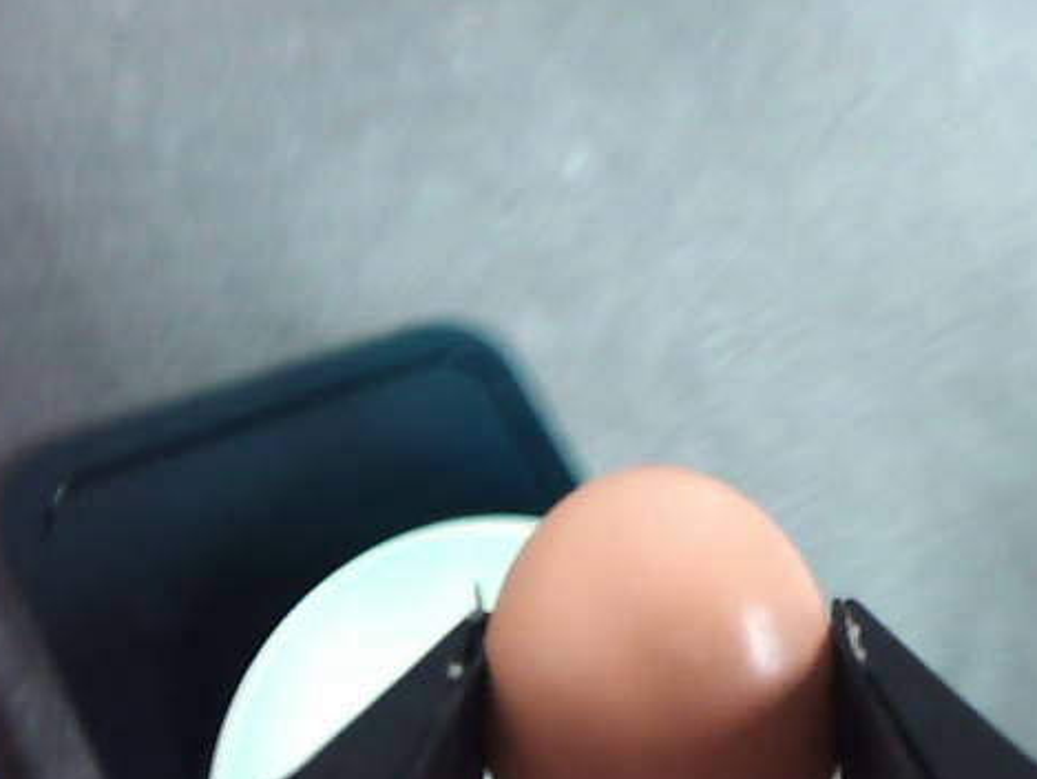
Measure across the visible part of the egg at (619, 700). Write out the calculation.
True size ≈ 3.8 cm
Edges: (491, 704), (831, 694)
Apparent size = √((831 - 491)² + (704 - 694)²) = 340 px
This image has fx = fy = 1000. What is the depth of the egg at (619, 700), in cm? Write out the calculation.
Distance from the camera = focal length × true size / apparent size = 1000 × 3.8 / 340 = 11.2 cm
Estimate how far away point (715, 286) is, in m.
0.436
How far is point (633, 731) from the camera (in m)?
0.104
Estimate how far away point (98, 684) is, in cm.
27.0
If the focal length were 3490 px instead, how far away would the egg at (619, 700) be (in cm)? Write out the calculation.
Distance from the camera = focal length × true size / apparent size = 3490 × 3.8 / 340 = 39.0 cm
